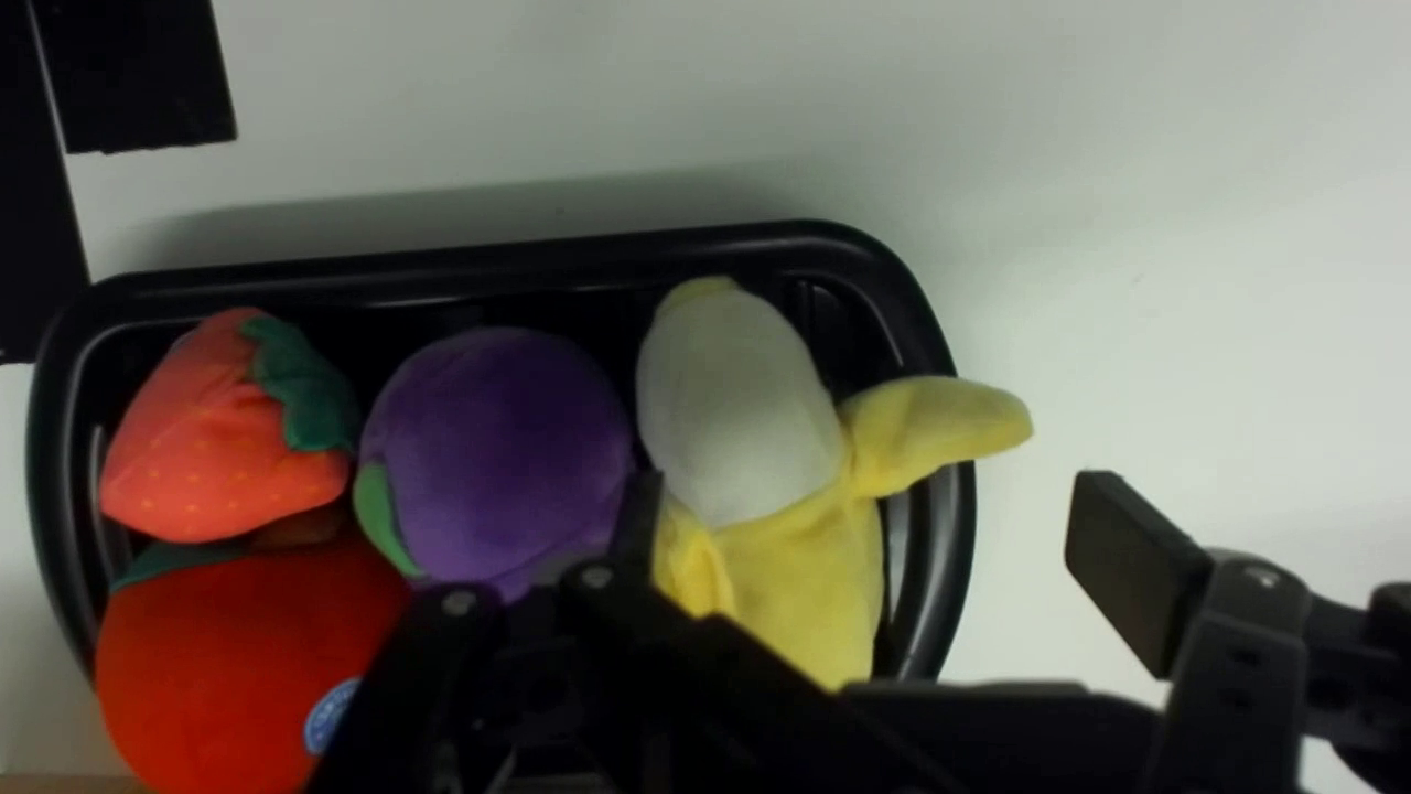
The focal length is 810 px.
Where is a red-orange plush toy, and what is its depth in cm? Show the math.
Position in the image: (237, 431)
Edge pixels: (193, 542), (290, 326)
Size in pixels = sqrt((290 - 193)**2 + (542 - 326)**2) = 237 px
Physical size ~ 5.6 cm
Distance from the camera = focal length * physical size / size in pixels = 810 * 5.6 / 237 = 19.1 cm
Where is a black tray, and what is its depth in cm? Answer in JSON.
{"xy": [575, 288], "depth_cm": 21.1}
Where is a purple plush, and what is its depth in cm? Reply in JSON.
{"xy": [497, 437], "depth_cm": 17.9}
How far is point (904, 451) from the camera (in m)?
0.192
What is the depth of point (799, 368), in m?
0.187
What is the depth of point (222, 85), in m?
0.228
